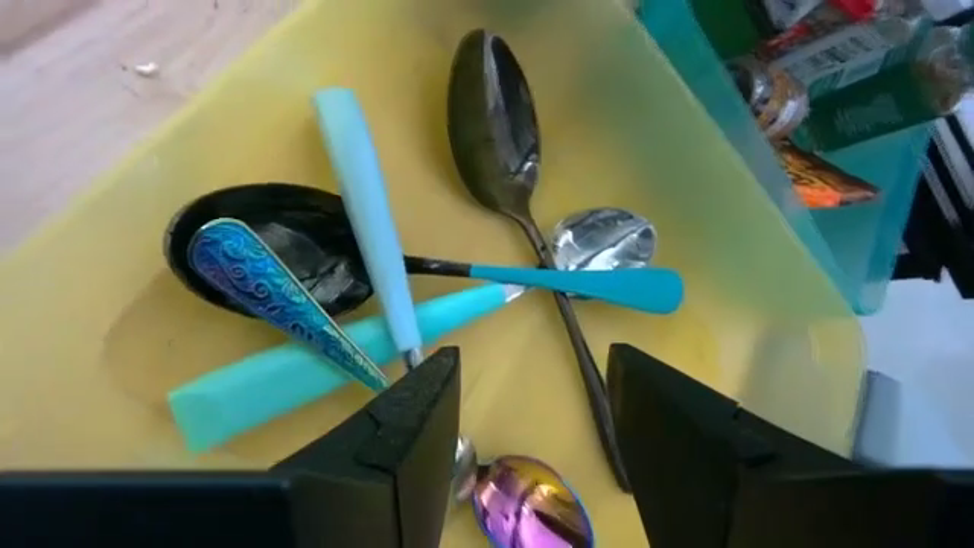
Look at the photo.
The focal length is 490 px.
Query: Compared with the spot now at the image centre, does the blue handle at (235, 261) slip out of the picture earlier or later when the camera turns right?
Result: earlier
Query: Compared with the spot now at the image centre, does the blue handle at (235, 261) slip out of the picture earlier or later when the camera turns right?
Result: earlier
